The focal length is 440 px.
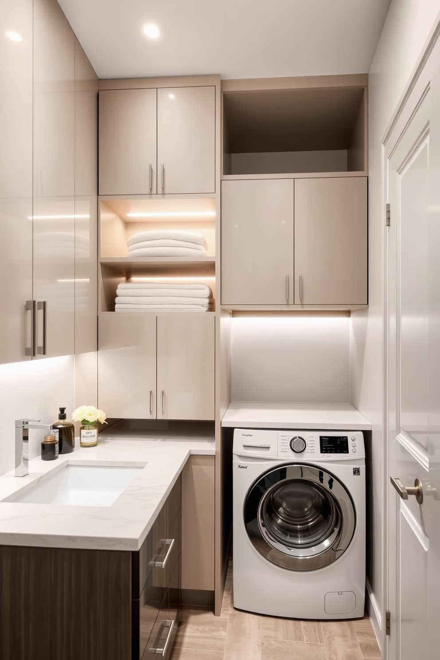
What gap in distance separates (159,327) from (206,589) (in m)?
1.33

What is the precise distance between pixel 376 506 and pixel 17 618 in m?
1.52

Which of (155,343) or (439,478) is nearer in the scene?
(439,478)

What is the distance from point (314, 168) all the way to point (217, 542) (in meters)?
2.33

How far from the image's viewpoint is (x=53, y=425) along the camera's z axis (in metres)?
1.88

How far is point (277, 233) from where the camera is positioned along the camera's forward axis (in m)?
2.36

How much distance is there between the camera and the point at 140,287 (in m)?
2.34

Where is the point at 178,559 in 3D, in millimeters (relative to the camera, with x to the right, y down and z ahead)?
(-196, 1096, 2109)

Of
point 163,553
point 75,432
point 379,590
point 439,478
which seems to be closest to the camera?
point 439,478

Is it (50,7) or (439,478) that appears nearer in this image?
(439,478)

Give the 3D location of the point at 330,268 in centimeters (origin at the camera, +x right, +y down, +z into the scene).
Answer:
(59, -33, 234)

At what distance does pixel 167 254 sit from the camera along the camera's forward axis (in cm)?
228

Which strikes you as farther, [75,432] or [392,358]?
[75,432]

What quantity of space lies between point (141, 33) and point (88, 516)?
79.3 inches

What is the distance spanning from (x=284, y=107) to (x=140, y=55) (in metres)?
0.83

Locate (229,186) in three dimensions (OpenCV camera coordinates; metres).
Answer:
(0.05, -0.76, 2.36)

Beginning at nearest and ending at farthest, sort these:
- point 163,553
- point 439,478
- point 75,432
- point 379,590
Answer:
1. point 439,478
2. point 163,553
3. point 379,590
4. point 75,432

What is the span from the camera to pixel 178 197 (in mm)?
2277

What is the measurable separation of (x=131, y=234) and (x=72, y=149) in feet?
2.73

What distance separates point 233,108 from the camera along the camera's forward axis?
252cm

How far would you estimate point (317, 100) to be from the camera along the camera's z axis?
241 cm

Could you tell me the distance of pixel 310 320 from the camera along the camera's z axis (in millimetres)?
2879

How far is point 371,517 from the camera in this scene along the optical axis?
2.16 m
